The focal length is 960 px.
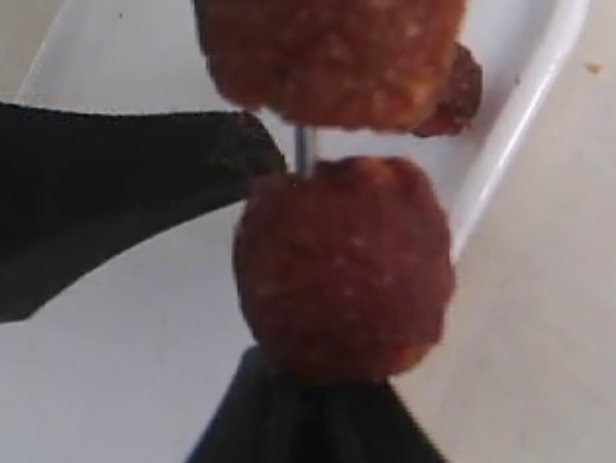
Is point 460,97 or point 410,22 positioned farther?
point 460,97

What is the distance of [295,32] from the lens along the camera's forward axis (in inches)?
3.63

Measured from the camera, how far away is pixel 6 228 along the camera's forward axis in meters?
0.180

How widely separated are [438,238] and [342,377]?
1.8 centimetres

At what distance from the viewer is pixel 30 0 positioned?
0.369 m

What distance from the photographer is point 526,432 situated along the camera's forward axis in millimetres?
209

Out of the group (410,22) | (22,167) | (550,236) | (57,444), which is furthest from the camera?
(57,444)

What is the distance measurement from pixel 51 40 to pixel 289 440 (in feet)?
0.904

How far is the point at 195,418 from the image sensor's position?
26.7cm

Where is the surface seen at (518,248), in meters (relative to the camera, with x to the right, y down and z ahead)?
(0.047, 0.004, 0.218)

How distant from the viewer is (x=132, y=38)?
1.053 ft

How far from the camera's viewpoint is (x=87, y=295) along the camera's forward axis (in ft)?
1.006

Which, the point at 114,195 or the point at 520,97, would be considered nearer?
the point at 114,195

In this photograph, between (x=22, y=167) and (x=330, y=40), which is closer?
(x=330, y=40)

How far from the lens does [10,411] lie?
319mm

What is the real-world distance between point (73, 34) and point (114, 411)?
0.134 metres

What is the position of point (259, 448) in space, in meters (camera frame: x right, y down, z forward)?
(-0.005, 0.020, 0.093)

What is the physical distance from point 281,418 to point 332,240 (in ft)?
0.060

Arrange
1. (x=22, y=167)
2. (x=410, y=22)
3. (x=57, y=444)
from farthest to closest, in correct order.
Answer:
(x=57, y=444) > (x=22, y=167) > (x=410, y=22)

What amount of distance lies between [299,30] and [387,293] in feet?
0.091

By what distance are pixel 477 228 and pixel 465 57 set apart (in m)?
0.039

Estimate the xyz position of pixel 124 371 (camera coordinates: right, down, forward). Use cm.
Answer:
(-5.4, 4.1, 28.8)

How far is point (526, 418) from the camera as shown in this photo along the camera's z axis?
0.209 metres
